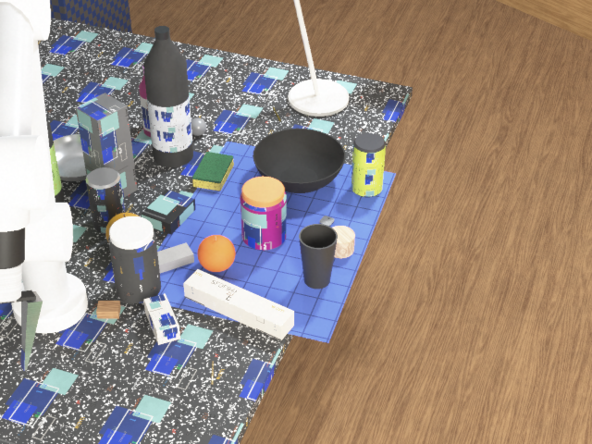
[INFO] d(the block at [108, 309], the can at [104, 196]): 0.24 metres
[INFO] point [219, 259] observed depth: 1.89 metres
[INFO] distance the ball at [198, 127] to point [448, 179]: 1.30 metres
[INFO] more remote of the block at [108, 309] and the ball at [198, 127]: the ball
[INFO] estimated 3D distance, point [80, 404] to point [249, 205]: 0.49 metres
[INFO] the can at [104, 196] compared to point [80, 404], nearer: point [80, 404]
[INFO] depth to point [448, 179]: 3.33 metres
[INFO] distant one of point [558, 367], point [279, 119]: point [558, 367]
